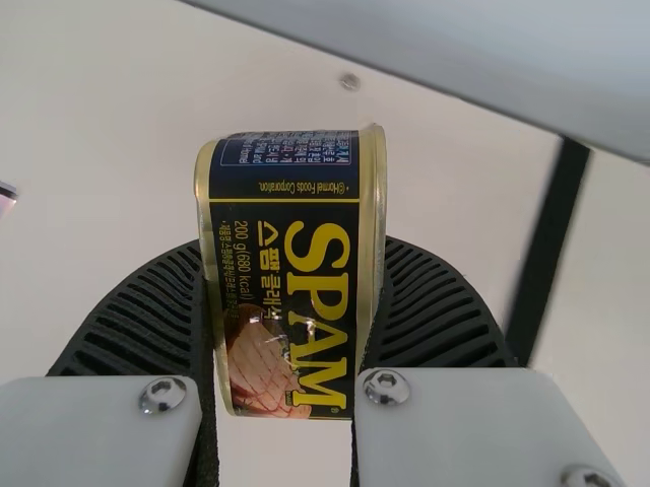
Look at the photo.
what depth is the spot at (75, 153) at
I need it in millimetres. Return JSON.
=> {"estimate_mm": 306}
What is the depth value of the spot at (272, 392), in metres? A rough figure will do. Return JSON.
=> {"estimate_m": 0.11}
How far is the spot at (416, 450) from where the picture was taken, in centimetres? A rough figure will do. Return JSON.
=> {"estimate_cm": 5}
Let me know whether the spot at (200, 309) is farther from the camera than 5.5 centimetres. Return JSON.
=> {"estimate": true}
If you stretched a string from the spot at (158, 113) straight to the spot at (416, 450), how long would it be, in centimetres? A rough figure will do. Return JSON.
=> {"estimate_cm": 32}
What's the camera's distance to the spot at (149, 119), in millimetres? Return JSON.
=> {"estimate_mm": 312}
